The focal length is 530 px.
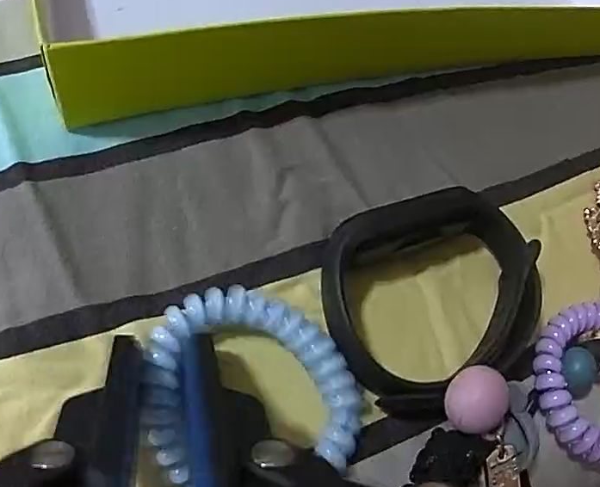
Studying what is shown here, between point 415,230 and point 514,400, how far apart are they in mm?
51

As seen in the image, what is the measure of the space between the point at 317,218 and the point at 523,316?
64 mm

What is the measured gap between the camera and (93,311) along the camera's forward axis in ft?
0.41

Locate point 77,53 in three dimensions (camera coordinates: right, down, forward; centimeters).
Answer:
(-5.7, -5.1, 12.5)

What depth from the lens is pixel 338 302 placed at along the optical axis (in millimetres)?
127

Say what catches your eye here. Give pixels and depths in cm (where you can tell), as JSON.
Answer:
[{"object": "pale blue spiral hair tie", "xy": [254, 379]}, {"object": "empty lime-green box", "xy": [340, 52], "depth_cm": 16.2}]

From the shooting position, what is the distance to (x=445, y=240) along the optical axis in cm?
15.5

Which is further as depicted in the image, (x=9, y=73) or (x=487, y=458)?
(x=9, y=73)

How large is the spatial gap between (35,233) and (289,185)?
7.4 centimetres

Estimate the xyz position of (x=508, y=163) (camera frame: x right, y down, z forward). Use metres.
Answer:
(0.075, -0.026, 0.176)

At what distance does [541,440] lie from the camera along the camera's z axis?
0.13m

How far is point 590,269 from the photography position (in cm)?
16.2

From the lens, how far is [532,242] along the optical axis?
0.460 ft

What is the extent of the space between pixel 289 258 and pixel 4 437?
0.09m

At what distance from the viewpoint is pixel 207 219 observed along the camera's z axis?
0.14 metres

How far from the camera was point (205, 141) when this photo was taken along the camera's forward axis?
0.513 ft

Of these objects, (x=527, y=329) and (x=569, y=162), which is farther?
(x=569, y=162)
